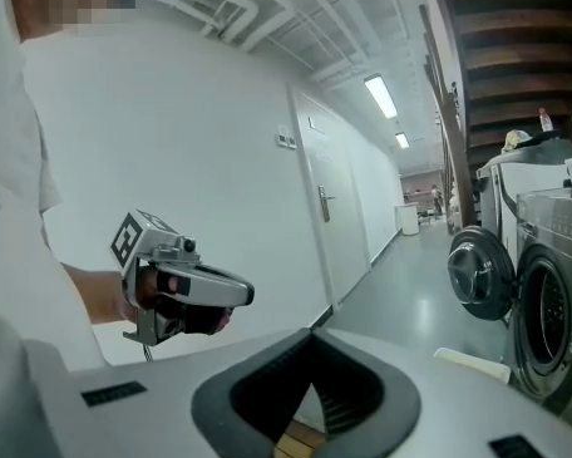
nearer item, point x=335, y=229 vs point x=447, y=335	point x=447, y=335
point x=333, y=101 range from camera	2.3 metres
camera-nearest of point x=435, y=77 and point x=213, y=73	point x=213, y=73
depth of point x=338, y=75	1.8 metres
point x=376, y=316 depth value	1.3 metres
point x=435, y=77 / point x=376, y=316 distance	2.5 metres
